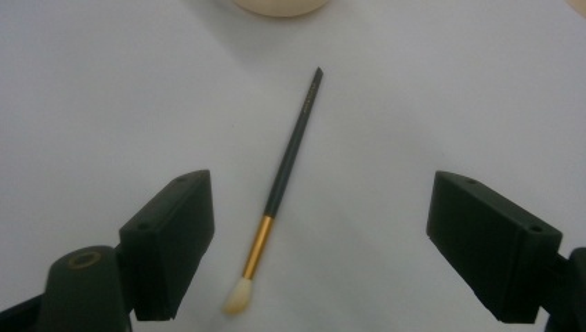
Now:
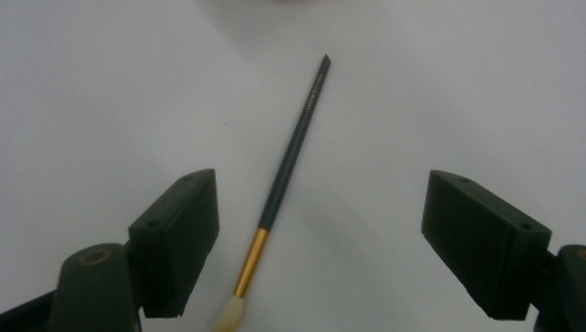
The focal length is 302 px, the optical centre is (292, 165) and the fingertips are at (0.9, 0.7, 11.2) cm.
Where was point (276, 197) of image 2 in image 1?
[278, 189]
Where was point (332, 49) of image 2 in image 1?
[325, 62]
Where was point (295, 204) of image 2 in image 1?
[296, 196]
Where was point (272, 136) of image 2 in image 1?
[273, 137]
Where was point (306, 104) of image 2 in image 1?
[302, 109]
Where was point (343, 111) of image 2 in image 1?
[336, 115]
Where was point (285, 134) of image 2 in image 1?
[284, 136]
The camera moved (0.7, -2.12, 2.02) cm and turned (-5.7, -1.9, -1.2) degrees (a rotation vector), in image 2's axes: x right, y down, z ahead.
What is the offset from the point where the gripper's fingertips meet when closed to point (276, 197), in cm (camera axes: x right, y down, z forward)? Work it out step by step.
In image 1: (278, 189)
Lens distortion: small
Corrected for the turn = (278, 189) rotated by (5.7, 1.9, 1.2) degrees = (288, 159)
Disparity in y = 159 - 197 = -38 px
Pixels from centre = 159 - 165 = -6 px
Depth = (focal length * move down - pixels from centre * move ahead) / disparity = (302 * (-2.12) - (-6) * 2.02) / (-38) = (-640.24 - (-12.12)) / (-38) = -628.12 / (-38) = 16.5 cm
Right of the camera = (x - centre x) * depth / focal length = (276 - 292) * 16.5 / 302 = -0.9 cm
Down from the camera = (y - centre y) * depth / focal length = (197 - 165) * 16.5 / 302 = 1.7 cm
Offset = (right, down, depth) - fingertips = (-0.9, 1.7, 16.5) - (0.9, 0.7, 11.2) = (-1.8, 1.0, 5.3) cm
Is that point where the fingertips would close? no
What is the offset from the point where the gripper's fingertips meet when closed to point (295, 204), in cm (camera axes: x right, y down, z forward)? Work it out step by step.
In image 1: (296, 196)
Lens distortion: small
Corrected for the turn = (296, 196) rotated by (5.7, 1.9, 1.2) degrees = (306, 166)
Disparity in y = 166 - 204 = -38 px
Pixels from centre = 166 - 165 = 1 px
Depth = (focal length * move down - pixels from centre * move ahead) / disparity = (302 * (-2.12) - 1 * 2.02) / (-38) = (-640.24 - 2.02) / (-38) = -642.26 / (-38) = 16.9 cm
Right of the camera = (x - centre x) * depth / focal length = (295 - 292) * 16.9 / 302 = 0.2 cm
Down from the camera = (y - centre y) * depth / focal length = (204 - 165) * 16.9 / 302 = 2.2 cm
Offset = (right, down, depth) - fingertips = (0.2, 2.2, 16.9) - (0.9, 0.7, 11.2) = (-0.7, 1.5, 5.7) cm
Is that point where the fingertips would close? no
